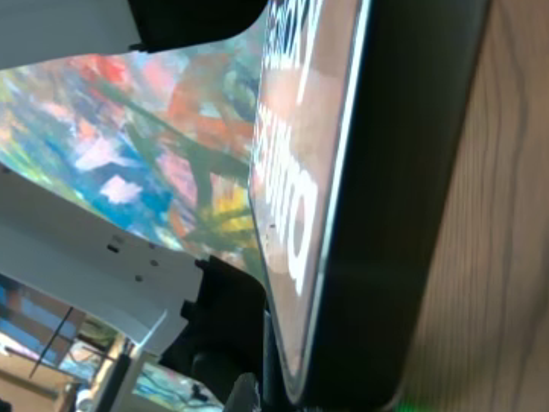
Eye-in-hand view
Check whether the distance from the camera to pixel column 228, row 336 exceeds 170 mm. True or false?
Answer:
True
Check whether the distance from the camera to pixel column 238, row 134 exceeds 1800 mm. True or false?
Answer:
False
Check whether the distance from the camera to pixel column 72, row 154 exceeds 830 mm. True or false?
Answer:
True
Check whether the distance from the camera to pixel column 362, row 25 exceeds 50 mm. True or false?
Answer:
False
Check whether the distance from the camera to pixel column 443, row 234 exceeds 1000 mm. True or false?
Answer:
False
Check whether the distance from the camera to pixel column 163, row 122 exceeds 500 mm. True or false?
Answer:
True
